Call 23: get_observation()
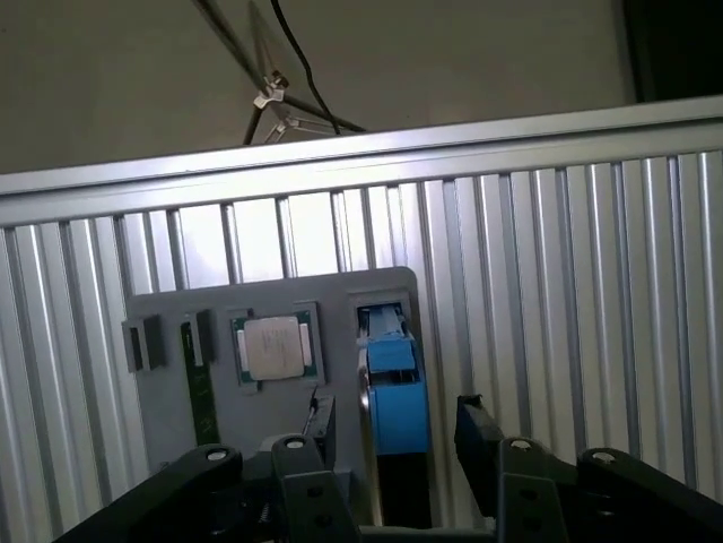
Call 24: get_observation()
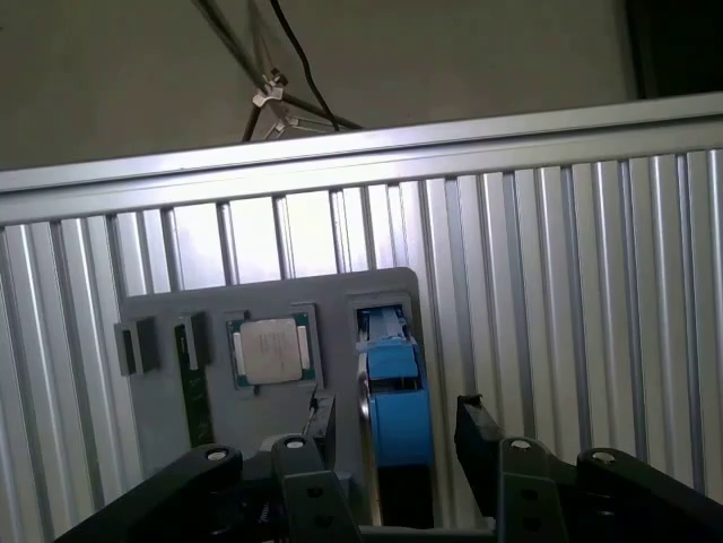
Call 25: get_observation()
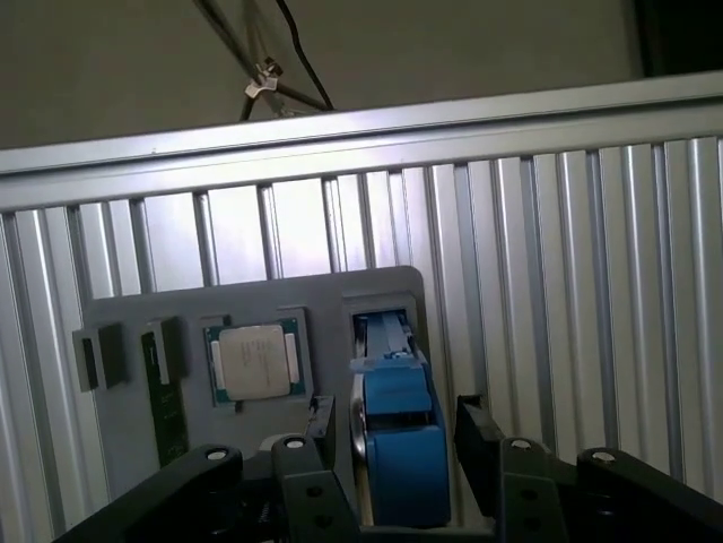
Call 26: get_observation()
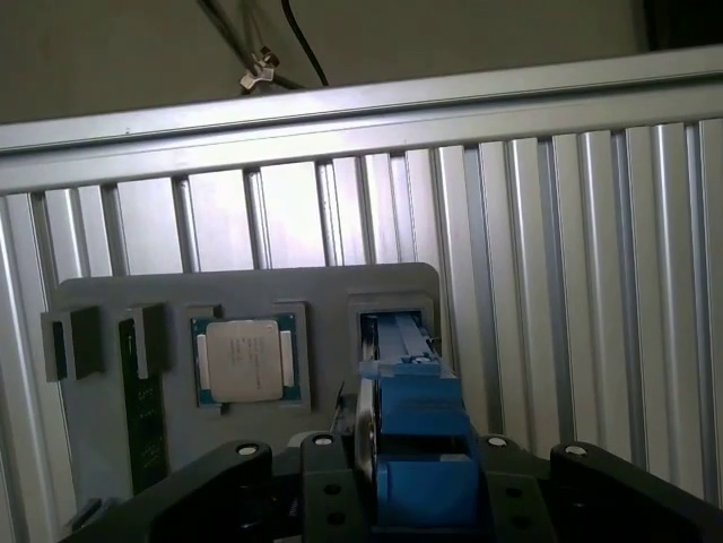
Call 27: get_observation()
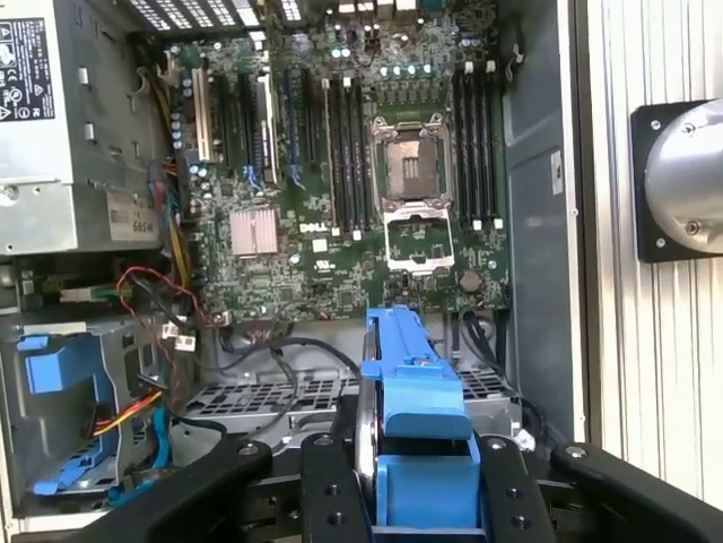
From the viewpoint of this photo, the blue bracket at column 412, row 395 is 0.104 meters away.
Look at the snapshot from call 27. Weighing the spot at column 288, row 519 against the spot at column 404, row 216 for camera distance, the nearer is the spot at column 288, row 519.
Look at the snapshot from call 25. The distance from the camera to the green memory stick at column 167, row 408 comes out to 0.260 meters.
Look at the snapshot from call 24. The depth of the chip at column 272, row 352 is 0.301 meters.
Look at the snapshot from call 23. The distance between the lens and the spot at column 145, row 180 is 0.329 meters.
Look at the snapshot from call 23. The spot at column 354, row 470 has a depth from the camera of 0.320 meters.
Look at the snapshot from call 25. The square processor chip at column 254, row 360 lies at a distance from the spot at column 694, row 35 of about 1.179 meters.
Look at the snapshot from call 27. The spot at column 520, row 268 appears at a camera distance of 0.425 meters.
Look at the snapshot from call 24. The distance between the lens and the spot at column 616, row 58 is 1.114 meters.
